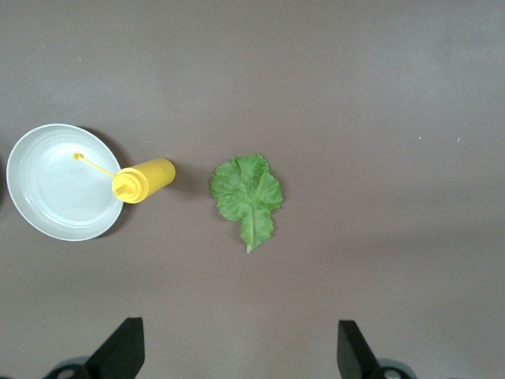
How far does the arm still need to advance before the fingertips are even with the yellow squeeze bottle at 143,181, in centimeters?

I'd say 27.6 centimeters.

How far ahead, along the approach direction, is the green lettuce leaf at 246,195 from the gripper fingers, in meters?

Roughly 0.404 meters.

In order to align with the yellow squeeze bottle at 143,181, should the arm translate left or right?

Left, judging by the image.

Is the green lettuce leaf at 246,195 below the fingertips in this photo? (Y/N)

N.

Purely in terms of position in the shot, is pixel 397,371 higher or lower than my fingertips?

Pixel 397,371 is lower in the shot.

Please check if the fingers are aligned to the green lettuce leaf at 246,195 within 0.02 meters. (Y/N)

N.

